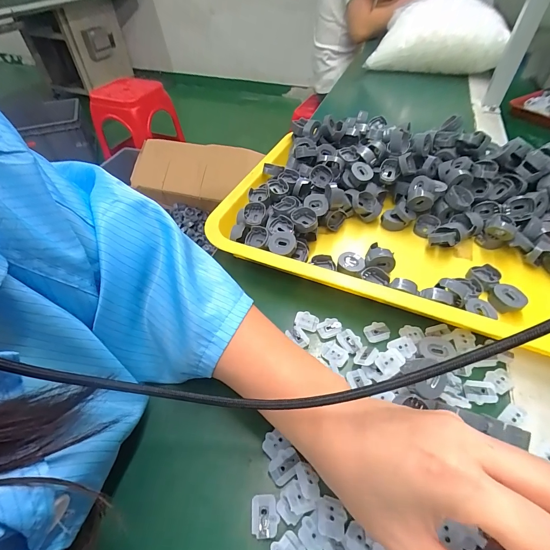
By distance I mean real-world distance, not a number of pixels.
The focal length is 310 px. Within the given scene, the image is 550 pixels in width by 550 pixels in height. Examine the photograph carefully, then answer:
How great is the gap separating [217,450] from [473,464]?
160 millimetres

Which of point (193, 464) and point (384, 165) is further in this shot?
point (384, 165)

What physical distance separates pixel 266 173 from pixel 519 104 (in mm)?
588

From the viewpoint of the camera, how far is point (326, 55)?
3.682 ft

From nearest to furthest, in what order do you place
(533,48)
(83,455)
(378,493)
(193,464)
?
1. (378,493)
2. (83,455)
3. (193,464)
4. (533,48)

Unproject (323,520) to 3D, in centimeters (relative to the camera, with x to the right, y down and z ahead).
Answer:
(2.9, 14.6, 18.4)

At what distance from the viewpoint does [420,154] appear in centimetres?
35.6

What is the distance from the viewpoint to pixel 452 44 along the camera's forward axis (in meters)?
0.664

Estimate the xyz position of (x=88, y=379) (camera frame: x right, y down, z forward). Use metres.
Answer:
(-0.101, 0.057, 0.167)

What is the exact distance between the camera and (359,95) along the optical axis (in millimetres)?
827

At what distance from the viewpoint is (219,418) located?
23.2cm

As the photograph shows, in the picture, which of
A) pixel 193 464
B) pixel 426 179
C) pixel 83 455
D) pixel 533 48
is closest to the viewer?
pixel 83 455

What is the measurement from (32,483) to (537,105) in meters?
0.877

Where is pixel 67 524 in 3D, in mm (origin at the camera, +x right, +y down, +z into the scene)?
(-109, 132, 162)

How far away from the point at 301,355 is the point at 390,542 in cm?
10.5

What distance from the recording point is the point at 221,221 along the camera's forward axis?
346 millimetres

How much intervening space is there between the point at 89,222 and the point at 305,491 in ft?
0.735

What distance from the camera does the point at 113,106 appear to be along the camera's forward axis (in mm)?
1647

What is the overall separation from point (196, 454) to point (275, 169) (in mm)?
325

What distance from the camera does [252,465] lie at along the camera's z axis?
21.3 centimetres

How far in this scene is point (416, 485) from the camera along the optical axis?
13.5 centimetres

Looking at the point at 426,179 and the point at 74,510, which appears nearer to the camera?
the point at 74,510
